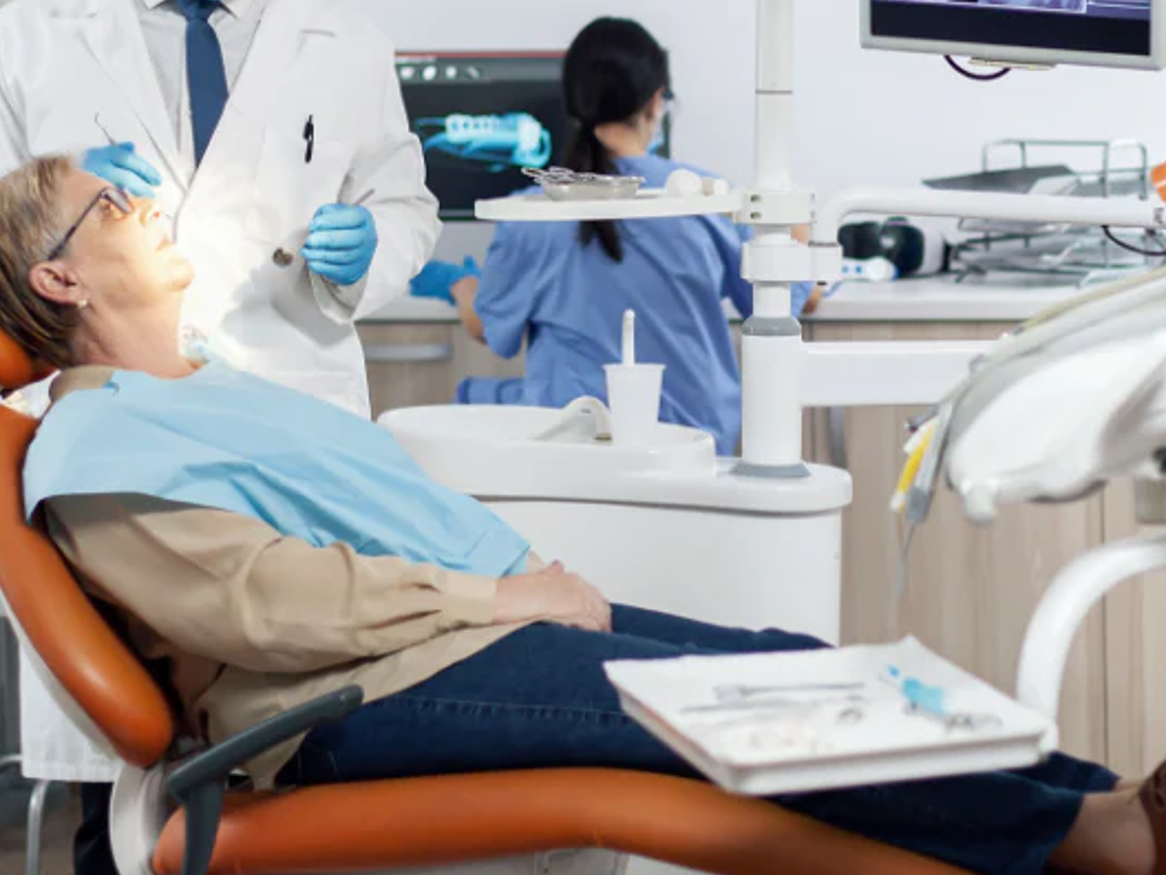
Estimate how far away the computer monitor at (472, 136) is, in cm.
390.2
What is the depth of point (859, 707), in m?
1.657
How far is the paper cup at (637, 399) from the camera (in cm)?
258.2
